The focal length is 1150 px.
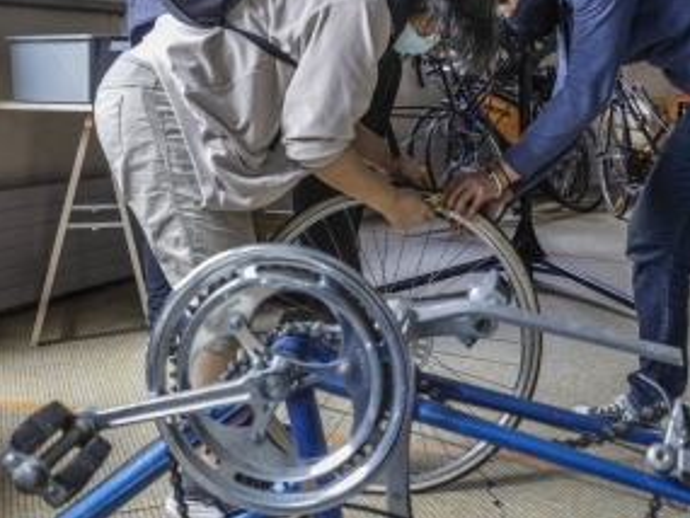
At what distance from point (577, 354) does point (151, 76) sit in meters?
1.68

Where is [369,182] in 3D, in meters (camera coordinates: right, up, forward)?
(0.04, 0.11, 1.70)

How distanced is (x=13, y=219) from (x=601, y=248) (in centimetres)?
254

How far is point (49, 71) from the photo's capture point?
325cm

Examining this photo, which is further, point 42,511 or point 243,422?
point 42,511

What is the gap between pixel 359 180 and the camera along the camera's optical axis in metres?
1.68

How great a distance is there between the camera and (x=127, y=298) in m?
3.84

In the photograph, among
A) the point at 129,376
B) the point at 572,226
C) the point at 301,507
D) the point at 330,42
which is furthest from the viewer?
the point at 572,226

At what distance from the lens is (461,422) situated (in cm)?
97

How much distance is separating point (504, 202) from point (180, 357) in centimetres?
102

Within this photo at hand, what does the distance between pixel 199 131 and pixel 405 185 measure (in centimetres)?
39

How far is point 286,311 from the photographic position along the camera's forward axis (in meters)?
1.85

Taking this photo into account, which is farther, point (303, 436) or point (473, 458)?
point (473, 458)

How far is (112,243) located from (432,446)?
7.01ft

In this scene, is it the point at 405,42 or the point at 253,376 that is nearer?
the point at 253,376

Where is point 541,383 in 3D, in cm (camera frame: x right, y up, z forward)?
(47, -30, 281)

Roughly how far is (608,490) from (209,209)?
929 millimetres

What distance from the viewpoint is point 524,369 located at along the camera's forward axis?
6.78 feet

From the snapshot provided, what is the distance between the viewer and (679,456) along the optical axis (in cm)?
91

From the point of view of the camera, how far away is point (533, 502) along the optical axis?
2066mm

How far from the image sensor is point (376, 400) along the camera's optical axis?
91 centimetres

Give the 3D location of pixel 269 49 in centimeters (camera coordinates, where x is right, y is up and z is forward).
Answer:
(-10, 29, 159)

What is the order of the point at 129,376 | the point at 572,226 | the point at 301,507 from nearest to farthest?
the point at 301,507
the point at 129,376
the point at 572,226
